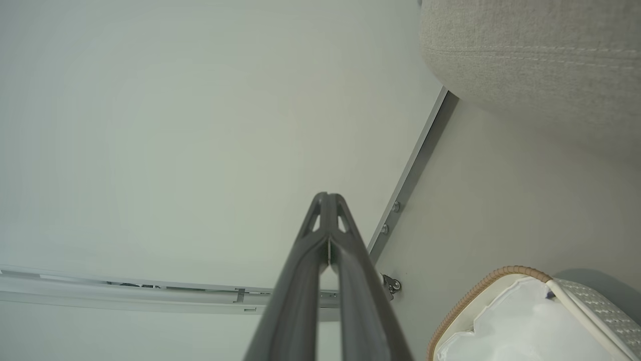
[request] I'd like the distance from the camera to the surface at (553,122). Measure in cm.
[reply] 20.7 cm.
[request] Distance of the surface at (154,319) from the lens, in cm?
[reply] 65.3 cm.
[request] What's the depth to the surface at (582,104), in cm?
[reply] 15.9 cm.
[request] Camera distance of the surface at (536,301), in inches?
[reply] 13.7 in.
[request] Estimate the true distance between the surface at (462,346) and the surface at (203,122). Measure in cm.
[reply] 68.4 cm.
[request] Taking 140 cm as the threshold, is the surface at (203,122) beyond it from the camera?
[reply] No.
